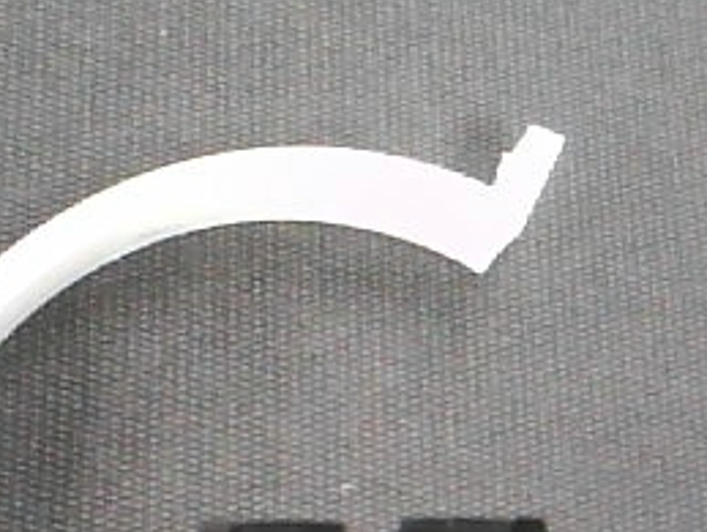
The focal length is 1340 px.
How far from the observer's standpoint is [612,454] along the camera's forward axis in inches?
10.42

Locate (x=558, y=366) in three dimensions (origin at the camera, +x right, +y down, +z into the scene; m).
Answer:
(0.041, 0.020, 0.267)

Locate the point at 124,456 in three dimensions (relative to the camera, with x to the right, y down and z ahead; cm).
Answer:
(-4.2, 3.5, 25.0)

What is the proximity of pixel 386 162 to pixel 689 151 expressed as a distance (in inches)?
2.91

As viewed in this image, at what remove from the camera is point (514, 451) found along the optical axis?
0.260m

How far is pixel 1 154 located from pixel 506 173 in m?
0.100

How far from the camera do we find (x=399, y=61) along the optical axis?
0.277m

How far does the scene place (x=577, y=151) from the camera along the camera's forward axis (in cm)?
28.2

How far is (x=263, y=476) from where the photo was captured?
0.821ft

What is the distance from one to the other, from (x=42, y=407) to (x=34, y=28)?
7.5 centimetres

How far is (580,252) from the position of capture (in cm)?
27.6

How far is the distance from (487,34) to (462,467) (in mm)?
92

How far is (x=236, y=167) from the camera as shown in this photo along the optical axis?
249mm

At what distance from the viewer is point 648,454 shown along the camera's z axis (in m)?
0.267

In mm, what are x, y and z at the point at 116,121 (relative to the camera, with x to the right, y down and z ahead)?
(-46, -28, 263)

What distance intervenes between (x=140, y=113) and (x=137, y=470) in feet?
0.227

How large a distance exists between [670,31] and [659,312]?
0.208ft

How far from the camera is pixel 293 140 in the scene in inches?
10.54
